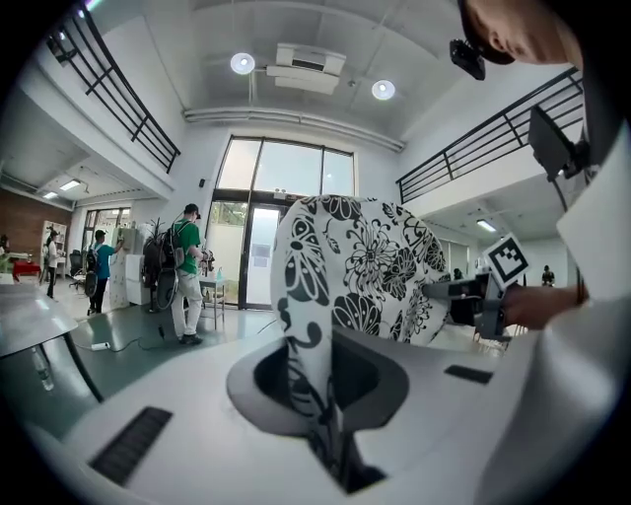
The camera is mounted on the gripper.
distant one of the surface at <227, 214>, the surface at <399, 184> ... The surface at <399, 184>.
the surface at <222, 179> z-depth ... 2.2 metres.
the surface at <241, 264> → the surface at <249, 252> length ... 0.3 metres.
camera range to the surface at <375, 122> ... 2.7 metres.
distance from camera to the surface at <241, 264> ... 2.3 metres.
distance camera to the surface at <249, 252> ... 2.4 metres.
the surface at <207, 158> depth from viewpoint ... 2.0 metres.
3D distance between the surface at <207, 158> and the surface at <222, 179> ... 0.5 metres.
